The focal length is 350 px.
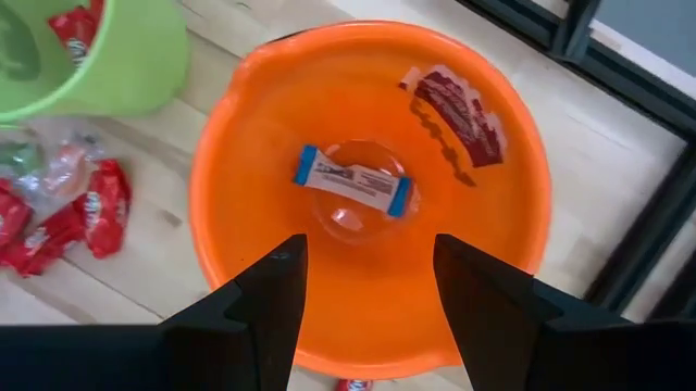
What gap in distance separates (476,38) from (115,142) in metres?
0.315

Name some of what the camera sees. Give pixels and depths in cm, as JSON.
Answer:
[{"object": "blue-and-white bar", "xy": [356, 181], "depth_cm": 28.2}, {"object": "orange bucket", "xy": [500, 141], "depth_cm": 17.5}]

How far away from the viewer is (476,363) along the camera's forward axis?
83mm

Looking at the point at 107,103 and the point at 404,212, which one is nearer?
the point at 107,103

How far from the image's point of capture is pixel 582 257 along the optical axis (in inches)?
11.60

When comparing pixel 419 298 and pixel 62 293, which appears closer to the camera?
pixel 419 298

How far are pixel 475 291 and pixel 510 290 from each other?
1.2 centimetres

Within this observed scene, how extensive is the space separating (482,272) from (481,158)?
0.437 ft

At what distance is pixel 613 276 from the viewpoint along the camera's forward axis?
28.6cm

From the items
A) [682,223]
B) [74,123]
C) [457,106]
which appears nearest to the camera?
[457,106]

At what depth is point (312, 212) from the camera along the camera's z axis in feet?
0.940

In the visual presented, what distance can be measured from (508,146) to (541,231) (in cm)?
4.3

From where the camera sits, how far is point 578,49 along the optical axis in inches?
10.09

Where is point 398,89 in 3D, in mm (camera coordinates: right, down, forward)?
(31, -63, 211)

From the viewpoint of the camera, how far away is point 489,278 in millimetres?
77

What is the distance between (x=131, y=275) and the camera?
0.310 metres

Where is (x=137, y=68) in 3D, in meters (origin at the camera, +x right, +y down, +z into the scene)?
(-0.136, -0.082, 0.229)

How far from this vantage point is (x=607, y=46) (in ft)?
0.913
